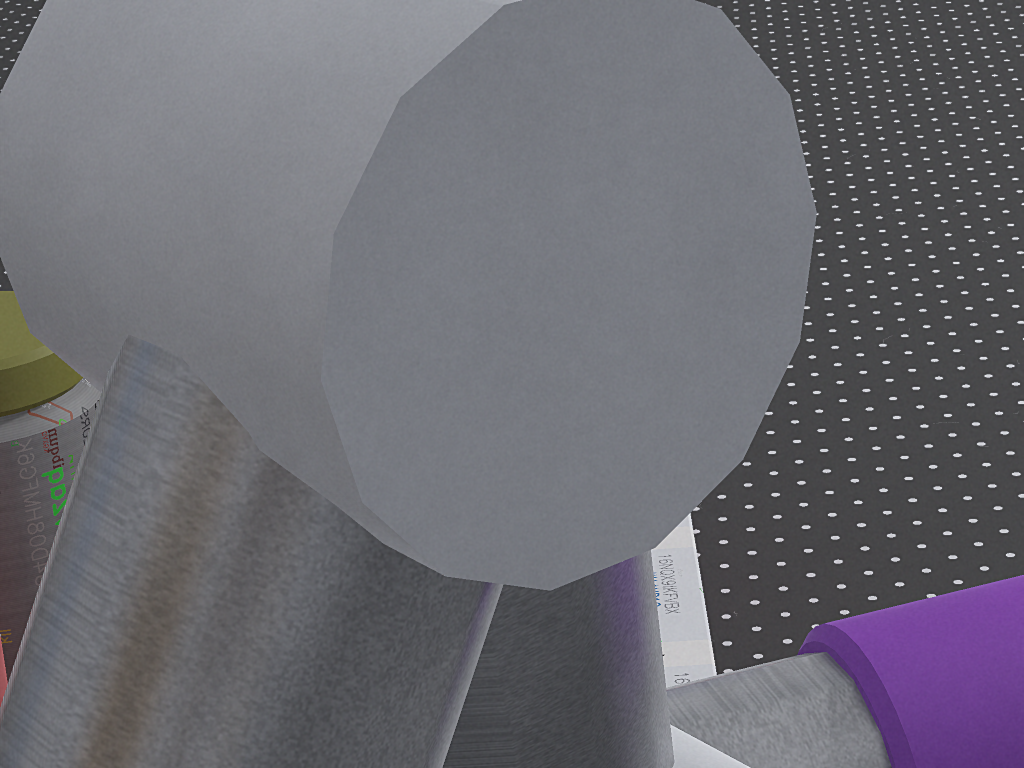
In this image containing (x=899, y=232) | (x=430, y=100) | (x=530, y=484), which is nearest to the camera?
(x=430, y=100)

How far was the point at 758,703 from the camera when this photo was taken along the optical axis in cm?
55.7

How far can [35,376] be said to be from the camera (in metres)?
0.695

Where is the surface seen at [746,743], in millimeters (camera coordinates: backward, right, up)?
(-550, 47, -71)

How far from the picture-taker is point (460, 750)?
45.4 centimetres

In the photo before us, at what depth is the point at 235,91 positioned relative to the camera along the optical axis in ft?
1.170

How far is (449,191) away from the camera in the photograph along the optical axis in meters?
0.340

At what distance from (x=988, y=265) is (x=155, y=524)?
30.76 inches

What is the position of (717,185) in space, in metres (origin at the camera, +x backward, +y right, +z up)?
(-0.367, 0.027, 0.026)

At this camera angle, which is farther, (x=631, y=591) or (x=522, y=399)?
(x=631, y=591)

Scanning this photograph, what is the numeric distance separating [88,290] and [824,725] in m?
0.224

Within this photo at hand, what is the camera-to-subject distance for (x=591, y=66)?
1.144 feet

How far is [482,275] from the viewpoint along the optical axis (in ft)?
1.138

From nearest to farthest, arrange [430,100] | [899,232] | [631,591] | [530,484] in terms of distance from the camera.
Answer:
[430,100], [530,484], [631,591], [899,232]

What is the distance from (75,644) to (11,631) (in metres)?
0.346

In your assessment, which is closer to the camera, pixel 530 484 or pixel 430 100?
pixel 430 100

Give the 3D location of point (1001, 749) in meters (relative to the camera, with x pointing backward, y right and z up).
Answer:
(-0.549, 0.097, -0.072)

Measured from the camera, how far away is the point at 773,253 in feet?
1.235

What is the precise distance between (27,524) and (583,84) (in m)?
0.384

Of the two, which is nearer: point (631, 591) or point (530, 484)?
point (530, 484)

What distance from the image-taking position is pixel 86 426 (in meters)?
0.709

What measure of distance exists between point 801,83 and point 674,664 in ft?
2.482

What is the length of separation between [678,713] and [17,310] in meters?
0.249
